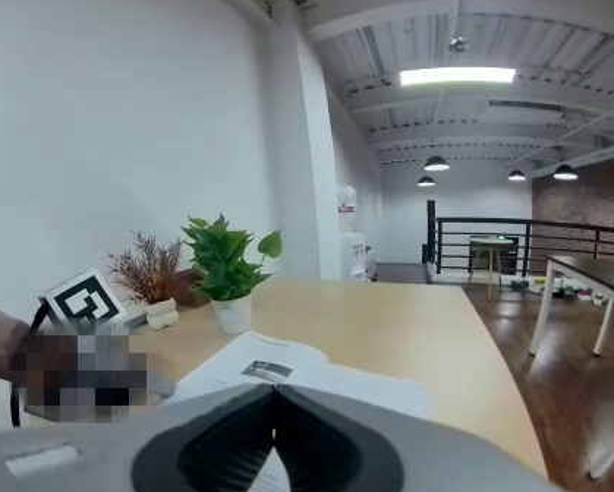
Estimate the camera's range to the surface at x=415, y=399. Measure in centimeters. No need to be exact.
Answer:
Roughly 26 cm from the viewpoint.
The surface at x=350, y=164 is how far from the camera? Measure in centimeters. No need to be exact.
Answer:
I'd say 359 cm.
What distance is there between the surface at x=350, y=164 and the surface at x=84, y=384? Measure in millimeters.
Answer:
Straight line: 3886 mm.
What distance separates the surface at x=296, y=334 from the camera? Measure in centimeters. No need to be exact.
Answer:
I'd say 49 cm.
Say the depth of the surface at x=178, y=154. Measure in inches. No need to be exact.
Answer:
32 in or so.
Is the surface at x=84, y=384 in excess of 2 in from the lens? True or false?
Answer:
True
